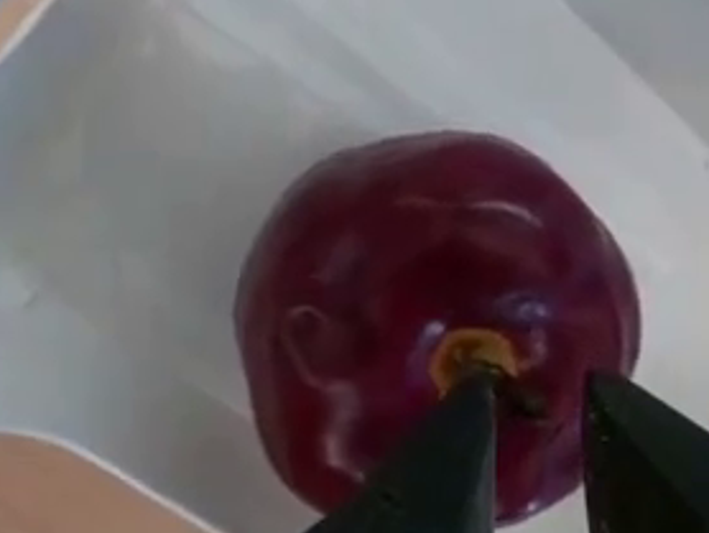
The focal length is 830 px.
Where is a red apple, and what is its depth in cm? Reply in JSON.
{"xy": [437, 266], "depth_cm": 11.3}
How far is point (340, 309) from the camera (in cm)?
11.5
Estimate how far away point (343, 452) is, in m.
0.12
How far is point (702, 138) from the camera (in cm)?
20.1
